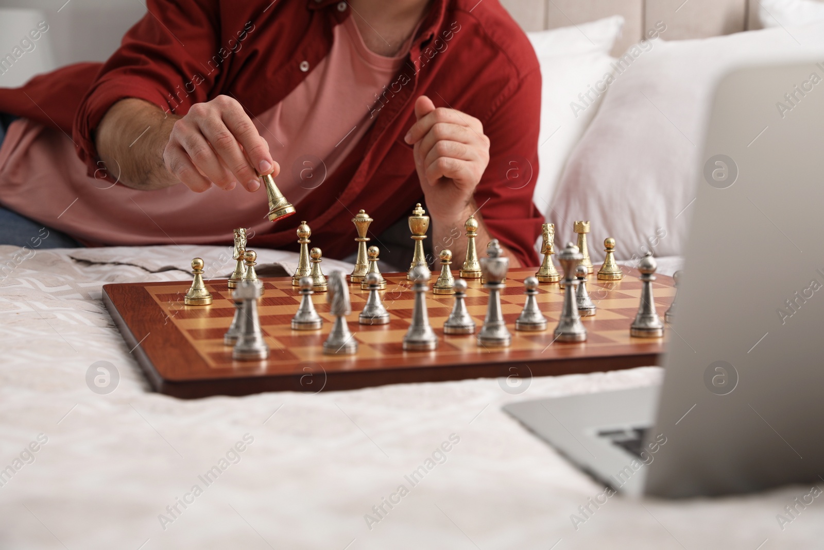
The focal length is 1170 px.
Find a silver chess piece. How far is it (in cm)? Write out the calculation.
Pixel: (494, 306)
Endpoints: (494, 239), (494, 345)
Size in pixels = 345 - 239 = 106 px
Real size ≈ 7.8 cm
Depth = focal length × real size / size in pixels = 1170 × 7.8 / 106 = 86.1 cm
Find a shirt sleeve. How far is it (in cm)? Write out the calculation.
Pixel: (514, 170)
Endpoints: (521, 262), (526, 74)
Size in pixels = √((526 - 521)² + (262 - 74)²) = 188 px
Real size ≈ 24.3 cm
Depth = focal length × real size / size in pixels = 1170 × 24.3 / 188 = 151.2 cm
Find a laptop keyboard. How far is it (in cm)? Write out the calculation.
Pixel: (627, 438)
Endpoints: (598, 434), (642, 441)
Size in pixels = √((642 - 598)² + (441 - 434)²) = 45 px
Real size ≈ 2.7 cm
Depth = focal length × real size / size in pixels = 1170 × 2.7 / 45 = 70.2 cm
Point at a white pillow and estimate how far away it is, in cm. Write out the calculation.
Pixel: (564, 83)
Endpoints: (538, 209), (584, 24)
Size in pixels = √((584 - 538)² + (209 - 24)²) = 191 px
Real size ≈ 28.8 cm
Depth = focal length × real size / size in pixels = 1170 × 28.8 / 191 = 176.4 cm
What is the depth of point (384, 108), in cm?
146.5
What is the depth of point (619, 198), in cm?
152.6
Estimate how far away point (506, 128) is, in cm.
150.8
